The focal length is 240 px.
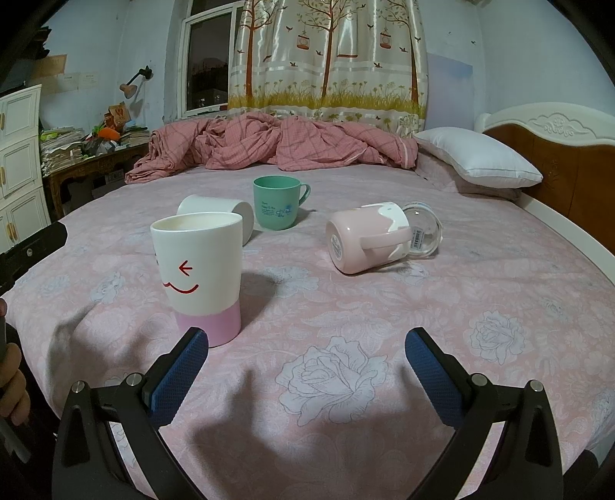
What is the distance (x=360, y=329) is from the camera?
0.662ft

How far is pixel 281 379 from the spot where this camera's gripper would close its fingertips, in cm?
6.1

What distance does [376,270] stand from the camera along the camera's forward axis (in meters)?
0.29

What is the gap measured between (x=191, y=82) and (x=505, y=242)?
7.008 ft

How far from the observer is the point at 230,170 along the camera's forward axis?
0.99m

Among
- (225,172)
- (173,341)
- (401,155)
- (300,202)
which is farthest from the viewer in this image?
(401,155)

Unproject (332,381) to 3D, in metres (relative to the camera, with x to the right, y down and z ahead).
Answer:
(0.018, 0.088, 0.156)

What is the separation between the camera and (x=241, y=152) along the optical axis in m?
1.00

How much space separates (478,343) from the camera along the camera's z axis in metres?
0.18

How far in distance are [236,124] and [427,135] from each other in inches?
38.33

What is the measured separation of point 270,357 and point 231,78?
5.217 feet

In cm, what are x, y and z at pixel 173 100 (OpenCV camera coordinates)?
(-106.6, -126.7, 133.4)

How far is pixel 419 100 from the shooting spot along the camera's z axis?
1008 mm

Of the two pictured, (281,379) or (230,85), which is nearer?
(281,379)

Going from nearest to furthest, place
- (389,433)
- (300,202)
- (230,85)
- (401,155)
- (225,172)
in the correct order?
1. (389,433)
2. (300,202)
3. (225,172)
4. (401,155)
5. (230,85)

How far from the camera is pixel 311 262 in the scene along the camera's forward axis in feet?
1.05

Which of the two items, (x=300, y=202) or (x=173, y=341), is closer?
(x=173, y=341)

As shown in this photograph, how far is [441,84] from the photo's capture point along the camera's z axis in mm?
969

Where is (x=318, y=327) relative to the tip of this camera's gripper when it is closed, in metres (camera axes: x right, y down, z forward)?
(0.008, 0.023, 0.075)

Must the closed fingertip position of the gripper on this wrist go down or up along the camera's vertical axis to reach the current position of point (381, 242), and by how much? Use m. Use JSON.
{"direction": "up", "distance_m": 0.058}

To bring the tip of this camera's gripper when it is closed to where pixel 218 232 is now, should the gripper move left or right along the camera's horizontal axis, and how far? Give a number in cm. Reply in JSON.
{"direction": "left", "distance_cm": 6.2}

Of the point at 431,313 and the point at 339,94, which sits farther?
the point at 339,94

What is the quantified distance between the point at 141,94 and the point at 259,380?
220.0 cm

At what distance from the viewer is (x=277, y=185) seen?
465 mm

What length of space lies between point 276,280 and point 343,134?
104.0 cm

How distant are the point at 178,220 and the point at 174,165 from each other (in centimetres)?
105.2

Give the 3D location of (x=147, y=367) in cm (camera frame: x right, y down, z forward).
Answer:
(-13.6, 9.1, 15.1)
